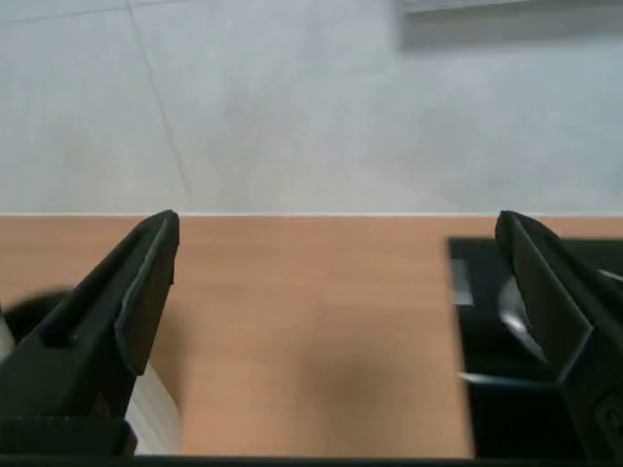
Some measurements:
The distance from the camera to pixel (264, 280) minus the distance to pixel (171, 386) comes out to 15.8 cm.
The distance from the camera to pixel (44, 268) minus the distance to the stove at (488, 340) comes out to 27.7 cm.
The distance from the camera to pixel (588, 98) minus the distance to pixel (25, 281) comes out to -17.1 cm.
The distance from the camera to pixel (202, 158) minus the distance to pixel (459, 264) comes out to 10.4 cm.
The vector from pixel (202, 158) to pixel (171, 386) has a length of 41.6 cm.
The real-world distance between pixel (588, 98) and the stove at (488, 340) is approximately 40.2 cm.
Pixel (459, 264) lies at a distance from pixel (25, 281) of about 80.4 cm.
